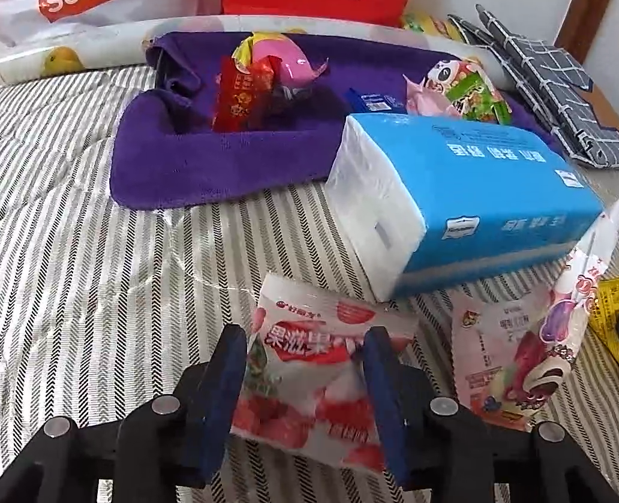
1. I need to know: is the pink-and-white snack bag at pixel (526,344) over 21 cm from the camera? Reply YES or NO.
NO
2. I want to know how far the pink-and-white snack bag at pixel (526,344) is from the patterned roll at pixel (82,50). Measure in cm.
Roughly 41.6 cm
3. The spot at pixel (161,14) and the blue tissue pack at pixel (466,194): distance in cm?
Roughly 35.6 cm
4. At what distance from the camera does the purple towel at pixel (208,152) appear in cm?
Roughly 18.1 cm
5. Tell me the distance from the viewpoint to the patterned roll at pixel (82,50). Measure in cm.
Roughly 27.4 cm
